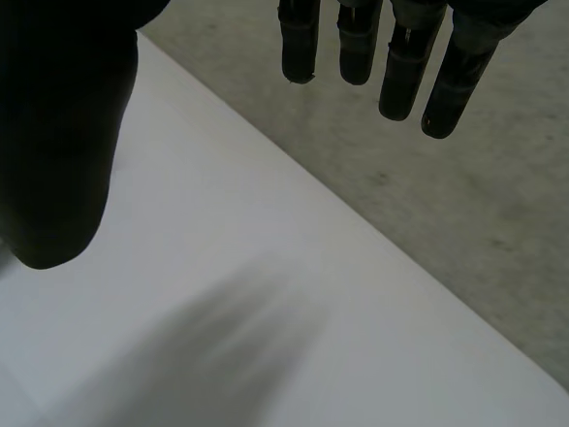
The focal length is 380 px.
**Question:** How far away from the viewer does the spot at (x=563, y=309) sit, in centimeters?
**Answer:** 55.6 cm

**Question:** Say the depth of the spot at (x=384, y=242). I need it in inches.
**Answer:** 25.1 in

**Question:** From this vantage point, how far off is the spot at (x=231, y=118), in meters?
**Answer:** 0.696 m

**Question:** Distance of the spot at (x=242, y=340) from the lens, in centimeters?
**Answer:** 41.0 cm

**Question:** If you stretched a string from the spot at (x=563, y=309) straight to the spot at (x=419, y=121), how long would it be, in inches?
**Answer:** 13.7 in

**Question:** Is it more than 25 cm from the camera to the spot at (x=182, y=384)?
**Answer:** yep

